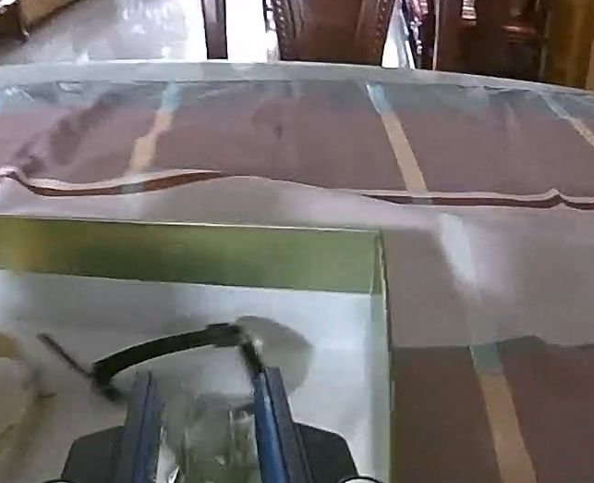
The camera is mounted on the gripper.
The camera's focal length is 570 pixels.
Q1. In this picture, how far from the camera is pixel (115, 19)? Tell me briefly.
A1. Roughly 361 centimeters.

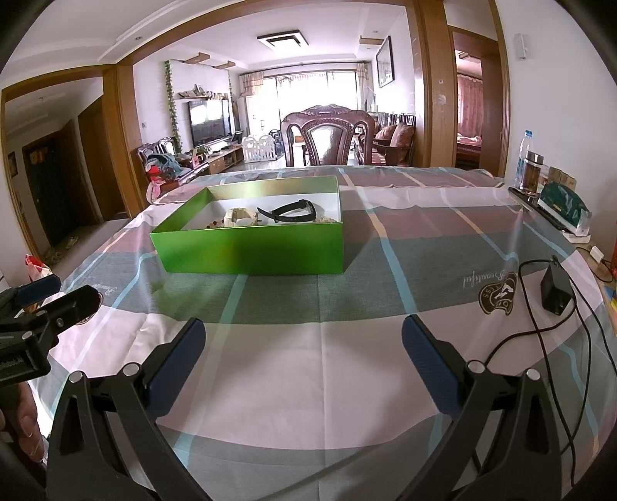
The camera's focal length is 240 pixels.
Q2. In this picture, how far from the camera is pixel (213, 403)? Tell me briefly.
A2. Roughly 16 centimeters.

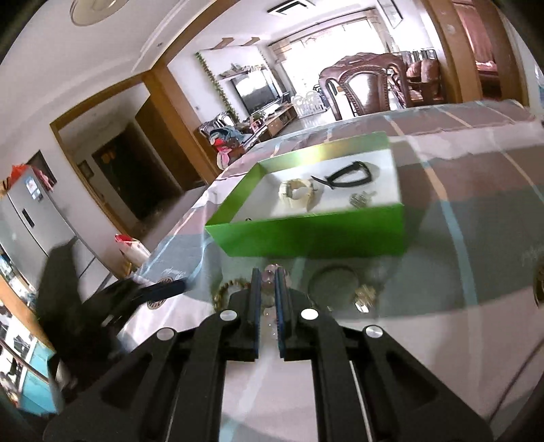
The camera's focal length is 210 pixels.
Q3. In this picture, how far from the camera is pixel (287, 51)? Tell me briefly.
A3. Roughly 432 centimeters.

